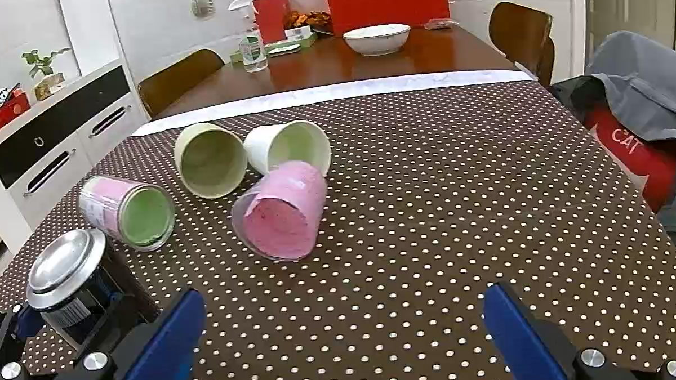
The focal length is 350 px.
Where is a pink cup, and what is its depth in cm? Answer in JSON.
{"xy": [283, 211], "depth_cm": 25.9}
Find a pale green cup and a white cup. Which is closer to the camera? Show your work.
Pale green cup: pixel (210, 169), depth ≈ 40.0 cm
White cup: pixel (289, 149), depth ≈ 35.7 cm
Comparison: 35.7 < 40.0
Closer: white cup
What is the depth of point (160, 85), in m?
0.939
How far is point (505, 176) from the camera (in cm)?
32.1
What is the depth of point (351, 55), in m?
0.859
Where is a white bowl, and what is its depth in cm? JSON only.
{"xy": [376, 38], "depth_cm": 76.5}
